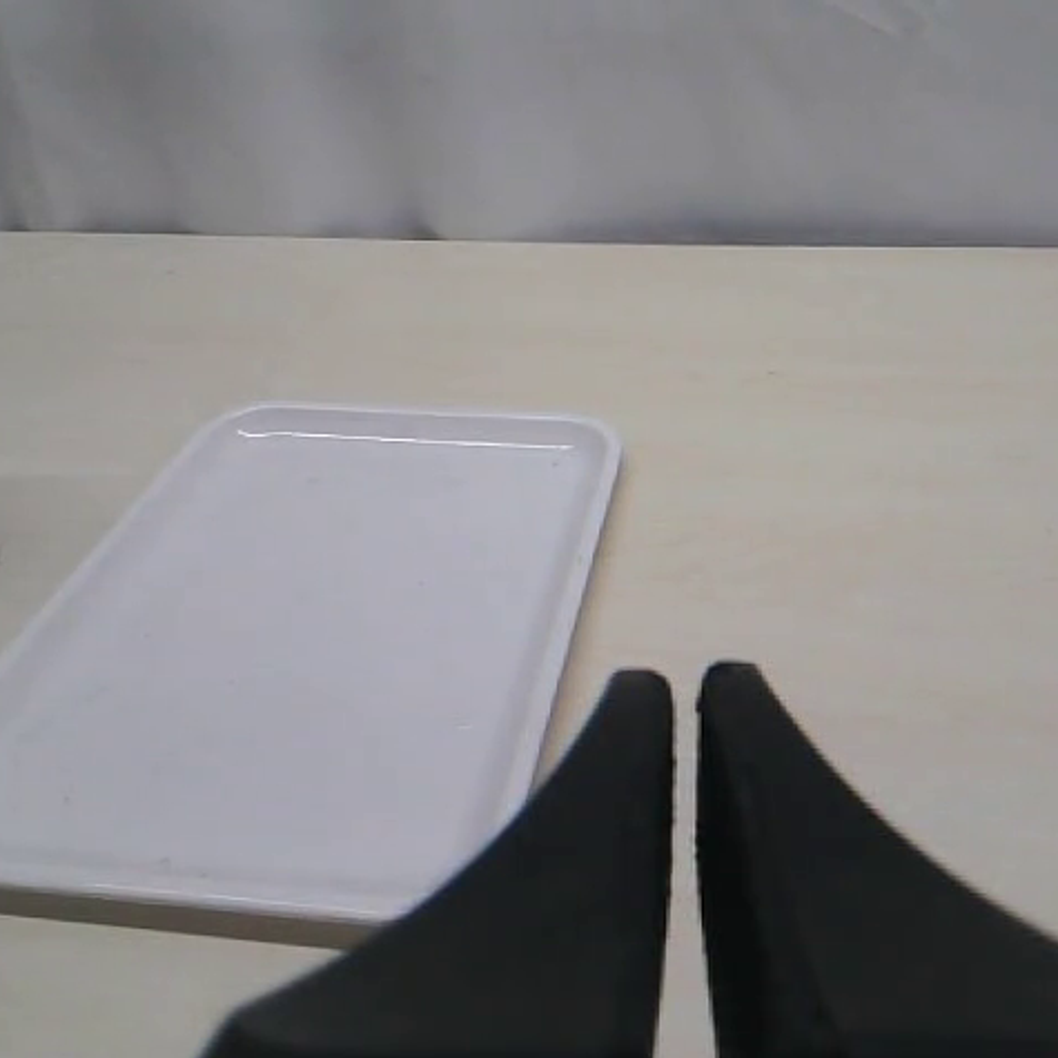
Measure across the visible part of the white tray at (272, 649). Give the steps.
True span ≈ 20.0 cm
Edges: (13, 642), (555, 690)
Span in pixels = √((555 - 13)² + (690 - 642)²) = 544 px
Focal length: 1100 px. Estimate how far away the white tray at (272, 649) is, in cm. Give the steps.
Distance from the camera = focal length · true span / span in pixels = 1100 · 20.0 / 544 = 40.4 cm
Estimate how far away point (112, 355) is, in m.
0.609
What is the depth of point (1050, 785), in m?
0.349
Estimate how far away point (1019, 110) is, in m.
0.657
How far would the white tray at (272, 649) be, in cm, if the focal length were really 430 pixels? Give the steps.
Distance from the camera = focal length · true span / span in pixels = 430 · 20.0 / 544 = 15.8 cm
